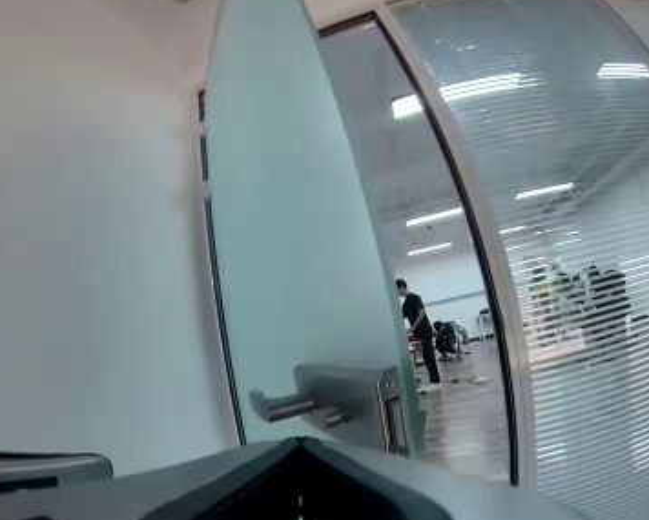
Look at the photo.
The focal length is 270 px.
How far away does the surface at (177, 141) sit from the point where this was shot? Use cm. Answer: About 104.0 cm.
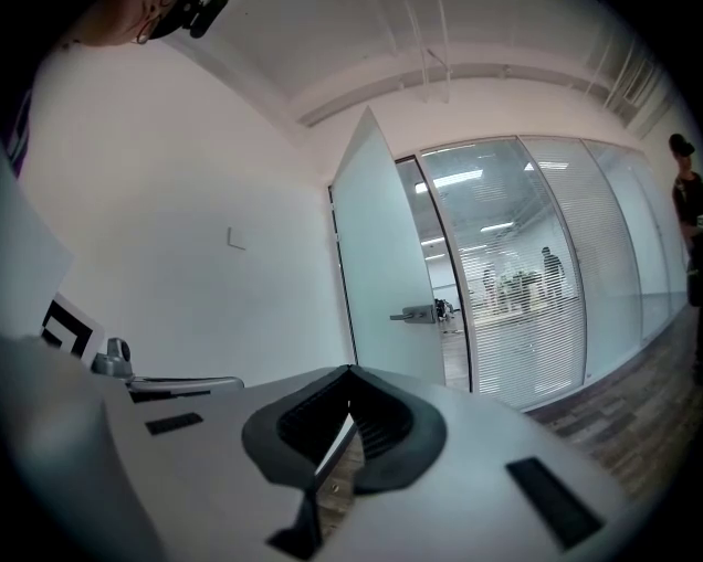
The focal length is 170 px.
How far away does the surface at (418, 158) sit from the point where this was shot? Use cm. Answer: About 122.9 cm.
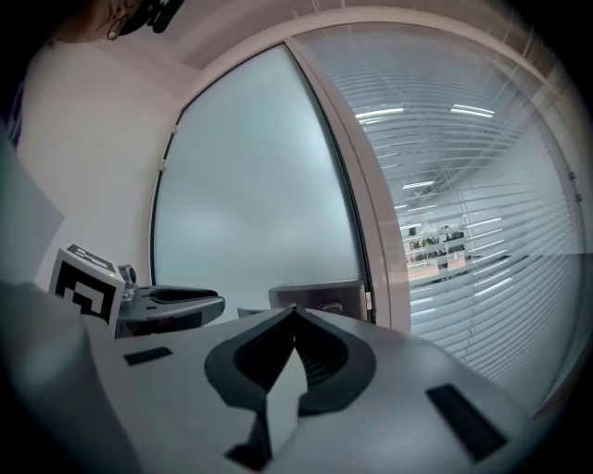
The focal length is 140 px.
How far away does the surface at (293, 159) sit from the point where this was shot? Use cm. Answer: About 28.9 cm.
